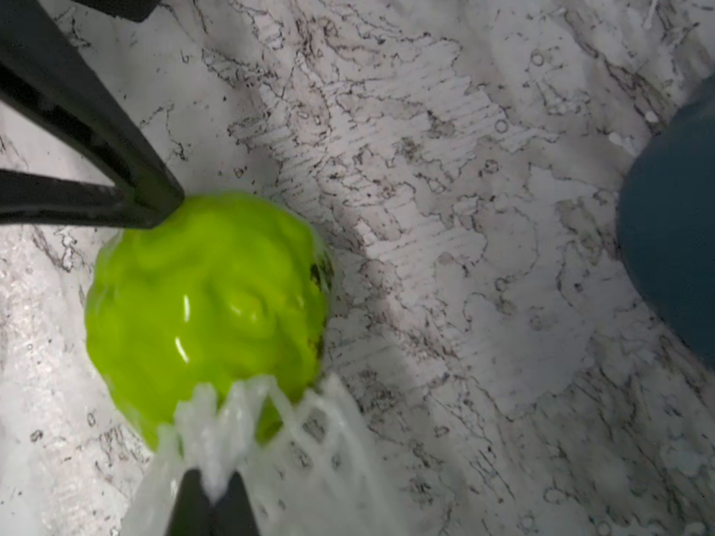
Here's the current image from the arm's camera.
Input: Work out whether the spot at pixel (263,35) or the spot at pixel (55,90) is the more distant one.
Output: Comparing the spot at pixel (263,35) with the spot at pixel (55,90), the object at greater depth is the spot at pixel (263,35).
Input: what is distance of the spot at pixel (144,144) to the camera
Output: The camera sees the spot at pixel (144,144) at a depth of 9.5 cm.
Input: what depth is the spot at pixel (185,20) at
Output: The camera is separated from the spot at pixel (185,20) by 18.4 cm.
Input: what is distance of the spot at pixel (20,52) to the camera
Output: Measured from the camera, the spot at pixel (20,52) is 6.3 cm away.
Input: please estimate depth for the spot at pixel (547,63)
Output: The spot at pixel (547,63) lies at roughly 22.6 cm from the camera.
